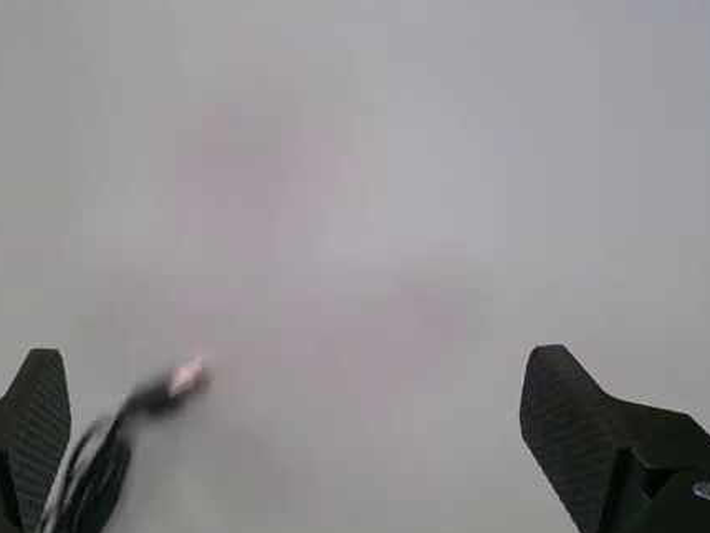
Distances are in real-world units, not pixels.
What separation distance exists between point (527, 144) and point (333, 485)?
0.16 m

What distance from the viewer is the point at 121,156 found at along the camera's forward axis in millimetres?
311

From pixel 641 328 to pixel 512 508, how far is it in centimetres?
8.7

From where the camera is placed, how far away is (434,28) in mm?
340

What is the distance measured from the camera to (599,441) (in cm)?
12.7

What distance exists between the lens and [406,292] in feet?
0.97

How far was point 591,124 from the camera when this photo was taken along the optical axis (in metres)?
0.33

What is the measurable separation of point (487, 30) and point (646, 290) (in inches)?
5.24

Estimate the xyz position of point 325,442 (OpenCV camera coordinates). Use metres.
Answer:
(-0.012, 0.067, 0.272)

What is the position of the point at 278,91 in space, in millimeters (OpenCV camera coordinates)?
(-35, -77, 325)

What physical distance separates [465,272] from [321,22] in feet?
0.44

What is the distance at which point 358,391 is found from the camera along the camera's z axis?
280 mm

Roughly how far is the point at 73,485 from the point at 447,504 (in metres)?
0.14

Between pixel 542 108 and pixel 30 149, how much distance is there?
0.735 feet

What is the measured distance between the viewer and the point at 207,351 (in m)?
0.28

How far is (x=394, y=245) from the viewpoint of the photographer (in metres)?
0.30

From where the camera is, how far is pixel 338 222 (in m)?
0.30

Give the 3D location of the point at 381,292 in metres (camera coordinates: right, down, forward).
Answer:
(0.010, 0.011, 0.295)
